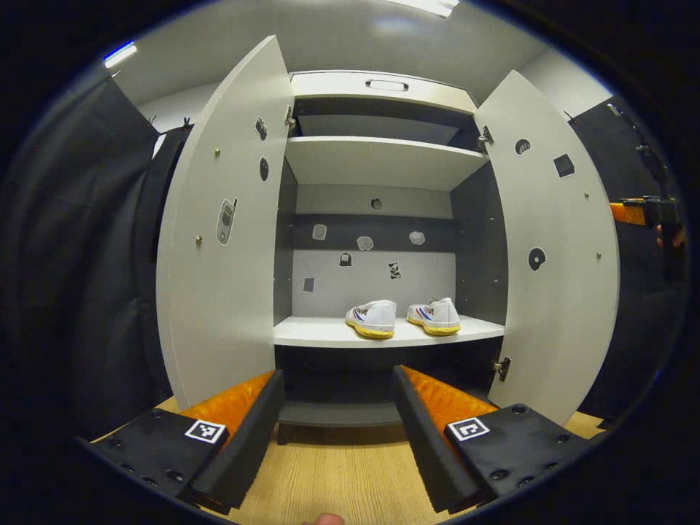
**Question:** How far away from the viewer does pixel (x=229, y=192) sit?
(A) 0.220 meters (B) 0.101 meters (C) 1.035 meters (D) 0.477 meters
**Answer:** (A) 0.220 meters

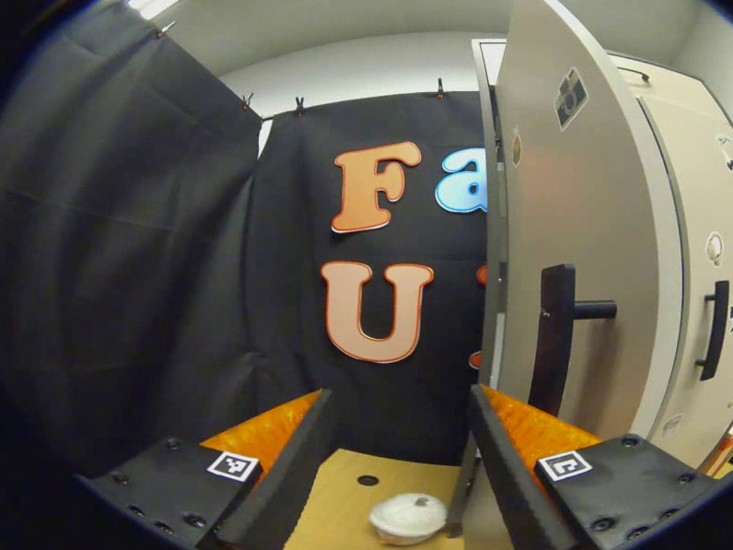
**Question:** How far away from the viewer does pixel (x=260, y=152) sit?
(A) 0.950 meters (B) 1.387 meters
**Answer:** (A) 0.950 meters

